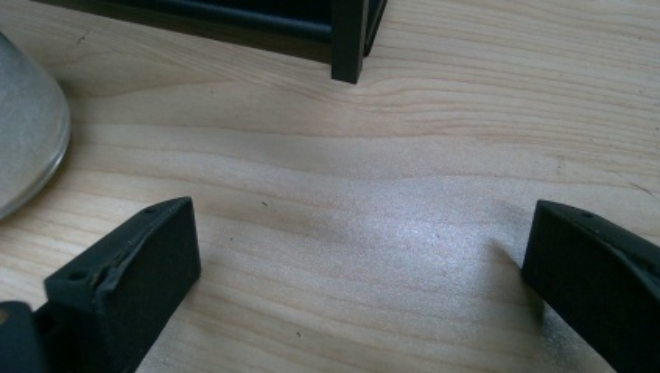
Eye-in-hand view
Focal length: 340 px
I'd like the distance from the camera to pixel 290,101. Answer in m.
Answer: 0.153 m.
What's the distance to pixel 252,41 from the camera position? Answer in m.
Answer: 0.167 m.
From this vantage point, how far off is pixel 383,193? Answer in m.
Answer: 0.134 m.
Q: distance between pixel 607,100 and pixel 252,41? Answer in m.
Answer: 0.164 m.
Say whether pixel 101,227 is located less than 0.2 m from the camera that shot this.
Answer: Yes.
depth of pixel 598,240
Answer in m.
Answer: 0.069 m.
